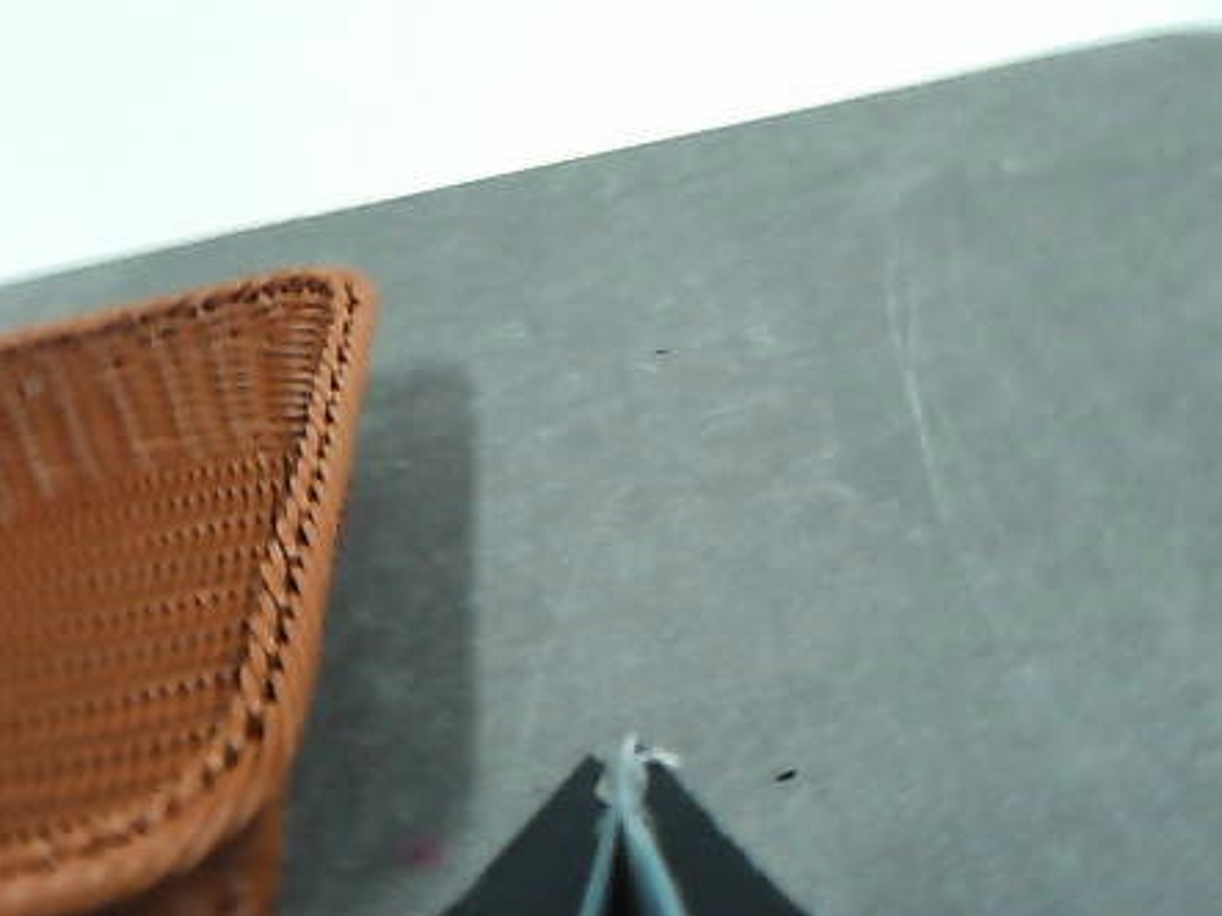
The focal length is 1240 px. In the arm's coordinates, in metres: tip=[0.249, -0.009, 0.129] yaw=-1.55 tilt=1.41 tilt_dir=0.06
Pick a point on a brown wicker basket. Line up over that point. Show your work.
Brown wicker basket: pixel (9, 602)
Going straight down, the gripper lands: below the picture
Error right in the picture ~ -0.222 m
Error up in the picture ~ 0.233 m
Picture right, in the arm's axes = (cos(yaw), sin(yaw)) = (cos(-1.55), sin(-1.55)) = (0.021, -1.000)
Picture up, in the arm's axes = (-sin(yaw), cos(yaw)) = (1.000, 0.021)
Move = error right * picture right + error up * picture up = -0.222 * (0.021, -1.000) + 0.233 * (1.000, 0.021) = (0.228, 0.227) m
Target = tip + move = (0.249, -0.009) + (0.228, 0.227) = (0.477, 0.218) m
Distance to move = sqrt(0.228**2 + 0.227**2) = 0.322 m
Lined up already (within 0.02 m)? 0.322 >= 0.02, so no
